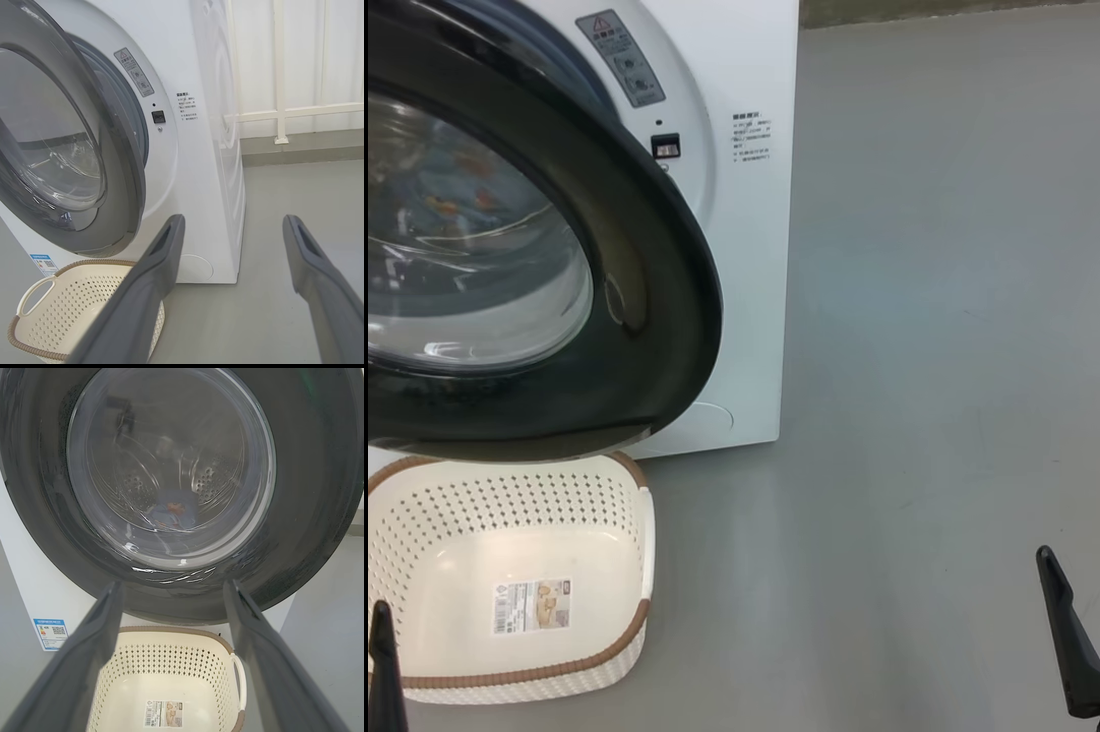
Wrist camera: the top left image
Query: How much distance separates the camera from the point at column 67, row 200?
Result: The camera is 52.4 cm from the point at column 67, row 200.
Query: Please report the distance between the lens and the white railing at pixel column 361, row 105.
Result: It's about 92.2 cm away.
Query: For the point at column 352, row 214 and the point at column 305, row 69, which is farther from the camera?
Result: The point at column 305, row 69 is deeper.
Query: Let me know the depth of the point at column 309, row 134.
Result: 108.6 cm, roughly.
Query: For the log: distance between the white railing at pixel column 361, row 105 and the point at column 352, row 214?
Result: ~53.1 cm
Query: I'd like to know the distance between the point at column 135, row 184 and the point at column 96, row 130.
Result: Best guess: 8.1 cm.
